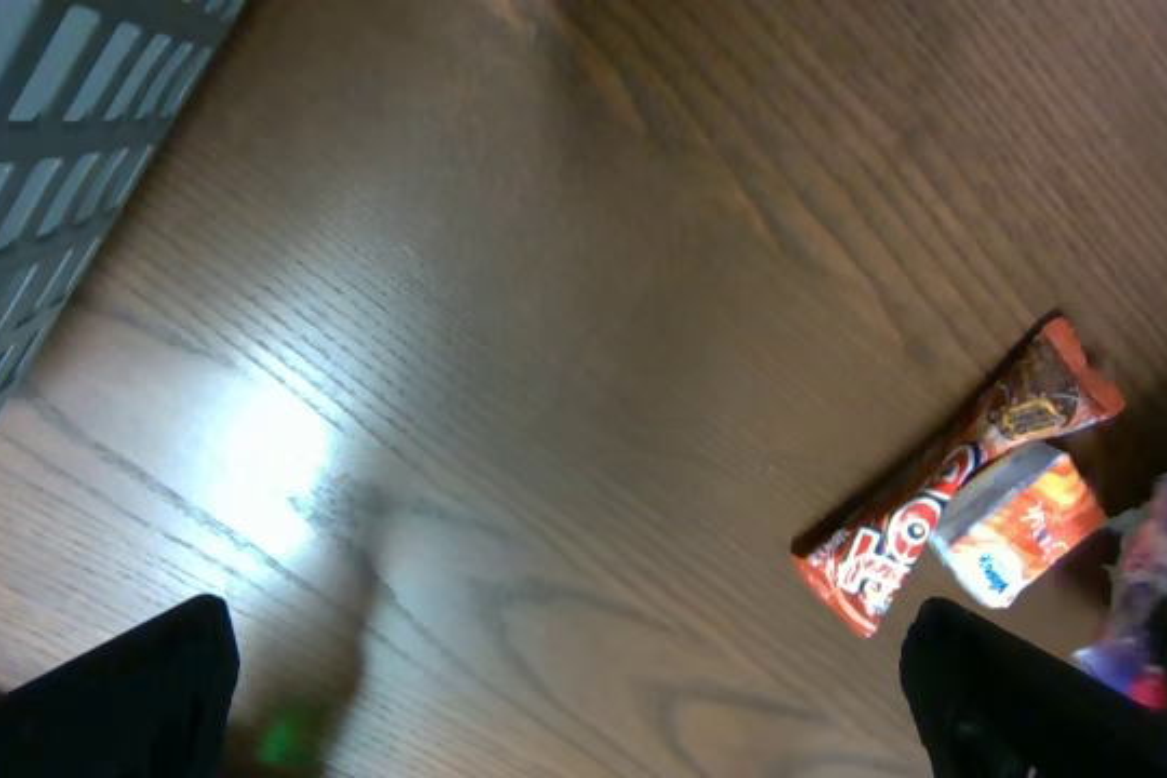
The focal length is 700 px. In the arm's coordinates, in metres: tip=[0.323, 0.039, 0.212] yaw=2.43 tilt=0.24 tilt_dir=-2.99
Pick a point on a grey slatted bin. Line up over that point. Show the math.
Grey slatted bin: at (31, 89)
Going straight down, the gripper lands at: (485, 329)
Offset right in the image ≈ -0.101 m
Offset up in the image ≈ 0.079 m
Image right, in the arm's axes = (cos(yaw), sin(yaw)) = (cos(2.43), sin(2.43)) = (-0.757, 0.653)
Image up, in the arm's axes = (-sin(yaw), cos(yaw)) = (-0.653, -0.757)
Move = offset right * image right + offset up * image up = -0.101 * (-0.757, 0.653) + 0.079 * (-0.653, -0.757) = (0.025, -0.126) m
Target = tip + move = (0.323, 0.039) + (0.025, -0.126) = (0.348, -0.087) m
Distance to move = sqrt(0.025^2 + (-0.126)^2) = 0.128 m
Lined up already (within 0.02 m)? 0.128 >= 0.02, so no
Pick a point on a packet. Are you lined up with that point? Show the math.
Packet: at (1049, 396)
Going straight down, the gripper lands at: (485, 329)
Offset right in the image ≈ 0.257 m
Offset up in the image ≈ -0.030 m
Image right, in the arm's axes = (cos(yaw), sin(yaw)) = (cos(2.43), sin(2.43)) = (-0.757, 0.653)
Image up, in the arm's axes = (-sin(yaw), cos(yaw)) = (-0.653, -0.757)
Move = offset right * image right + offset up * image up = 0.257 * (-0.757, 0.653) + (-0.030) * (-0.653, -0.757) = (-0.175, 0.191) m
Target = tip + move = (0.323, 0.039) + (-0.175, 0.191) = (0.148, 0.230) m
Distance to move = sqrt((-0.175)^2 + 0.191^2) = 0.259 m
Lined up (within 0.02 m)? 0.259 >= 0.02, so no
